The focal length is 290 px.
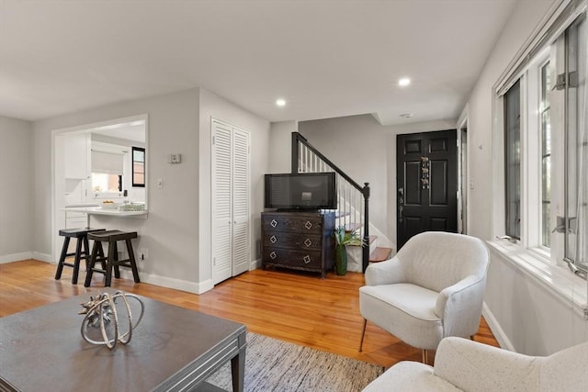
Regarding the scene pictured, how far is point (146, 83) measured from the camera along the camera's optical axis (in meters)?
3.03

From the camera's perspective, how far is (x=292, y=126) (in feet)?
15.0

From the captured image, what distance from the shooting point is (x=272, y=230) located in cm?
409

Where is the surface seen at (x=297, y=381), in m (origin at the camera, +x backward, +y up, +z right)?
(-1.69, -1.10, 0.02)

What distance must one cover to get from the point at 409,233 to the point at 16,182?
6467 mm

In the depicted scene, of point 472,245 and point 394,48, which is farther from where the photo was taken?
point 394,48

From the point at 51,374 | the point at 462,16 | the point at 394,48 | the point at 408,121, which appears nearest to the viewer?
the point at 51,374

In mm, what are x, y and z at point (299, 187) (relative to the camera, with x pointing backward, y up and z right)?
(-4148, 120, 73)

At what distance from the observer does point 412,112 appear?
4098 millimetres

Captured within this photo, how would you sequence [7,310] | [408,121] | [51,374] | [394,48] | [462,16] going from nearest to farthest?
1. [51,374]
2. [462,16]
3. [394,48]
4. [7,310]
5. [408,121]

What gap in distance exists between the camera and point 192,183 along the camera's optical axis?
321 cm

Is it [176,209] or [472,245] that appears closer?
[472,245]

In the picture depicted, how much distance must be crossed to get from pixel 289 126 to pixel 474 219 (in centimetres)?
286

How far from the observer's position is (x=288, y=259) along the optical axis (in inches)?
157

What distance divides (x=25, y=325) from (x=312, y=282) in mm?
2770

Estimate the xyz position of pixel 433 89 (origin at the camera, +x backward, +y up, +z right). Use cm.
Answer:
(-317, 118, 155)

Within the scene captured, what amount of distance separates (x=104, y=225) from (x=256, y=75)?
303cm

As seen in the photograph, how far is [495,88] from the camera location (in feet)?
7.36

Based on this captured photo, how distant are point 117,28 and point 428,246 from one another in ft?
9.14

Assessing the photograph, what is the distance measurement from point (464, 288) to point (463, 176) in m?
3.12

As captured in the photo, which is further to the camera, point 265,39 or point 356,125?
point 356,125

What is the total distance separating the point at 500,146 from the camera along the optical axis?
2.25 meters

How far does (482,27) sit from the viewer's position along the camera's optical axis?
1993mm
